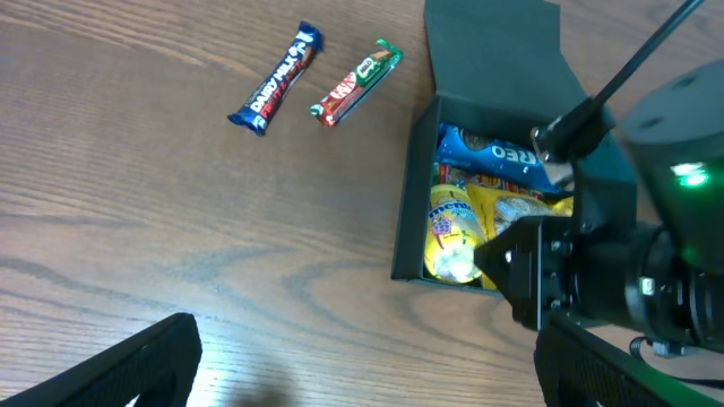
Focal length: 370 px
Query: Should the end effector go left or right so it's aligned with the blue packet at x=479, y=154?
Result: right
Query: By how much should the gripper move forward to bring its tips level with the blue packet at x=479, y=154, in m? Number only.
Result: 0.304
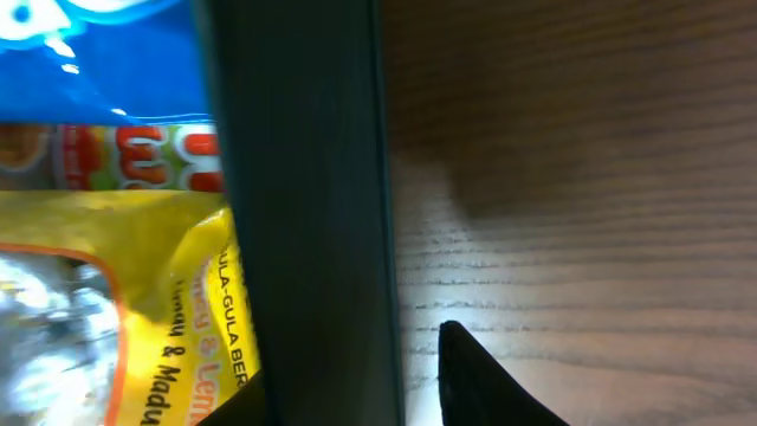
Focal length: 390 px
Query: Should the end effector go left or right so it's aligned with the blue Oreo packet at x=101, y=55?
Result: left
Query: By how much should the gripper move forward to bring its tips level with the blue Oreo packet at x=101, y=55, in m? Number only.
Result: 0.019
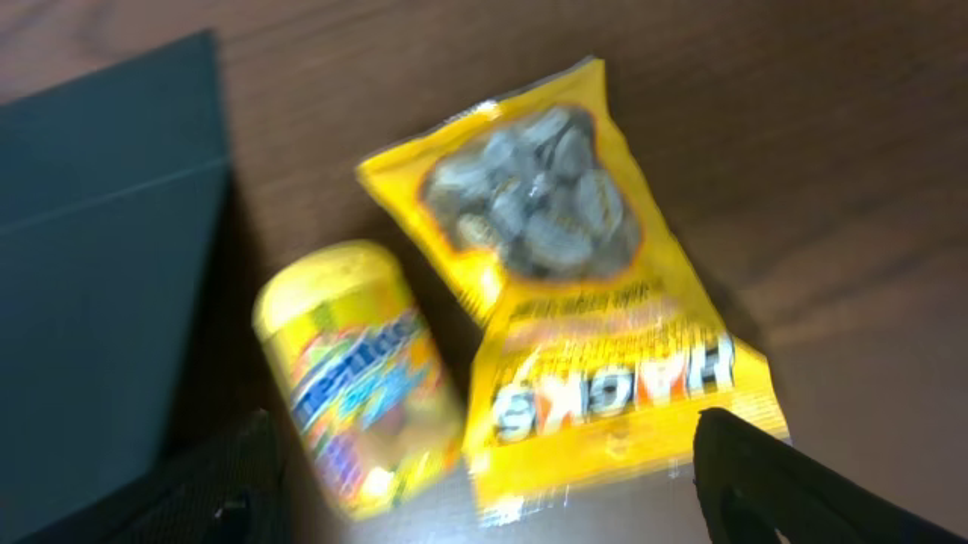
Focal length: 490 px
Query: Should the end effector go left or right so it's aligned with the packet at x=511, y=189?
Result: right
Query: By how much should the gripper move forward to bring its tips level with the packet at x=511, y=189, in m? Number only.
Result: 0.104
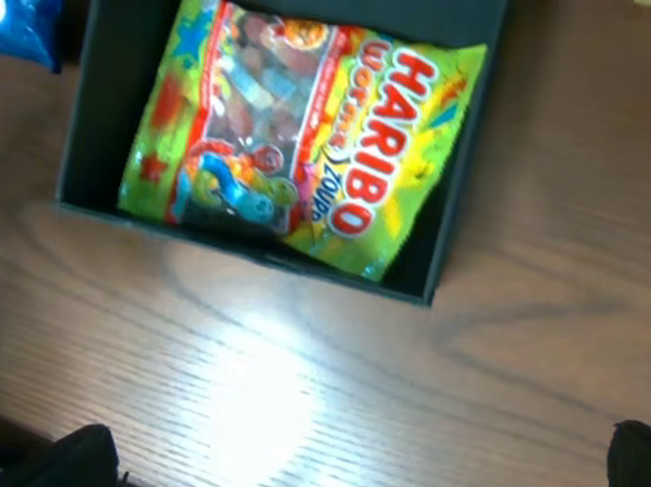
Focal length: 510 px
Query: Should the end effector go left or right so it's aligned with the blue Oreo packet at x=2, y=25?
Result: left
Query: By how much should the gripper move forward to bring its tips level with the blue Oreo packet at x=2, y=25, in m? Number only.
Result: 0.267
